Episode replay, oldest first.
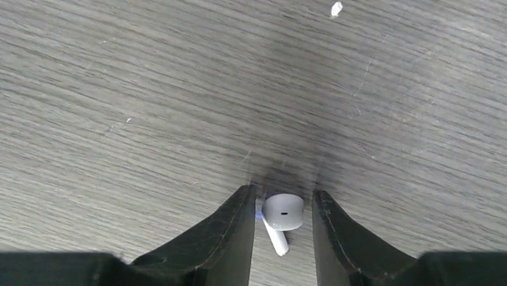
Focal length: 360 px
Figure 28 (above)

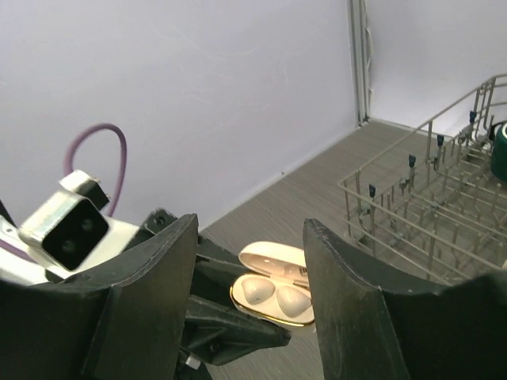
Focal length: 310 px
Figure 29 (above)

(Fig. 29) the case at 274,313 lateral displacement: Right by 0.5 inches.
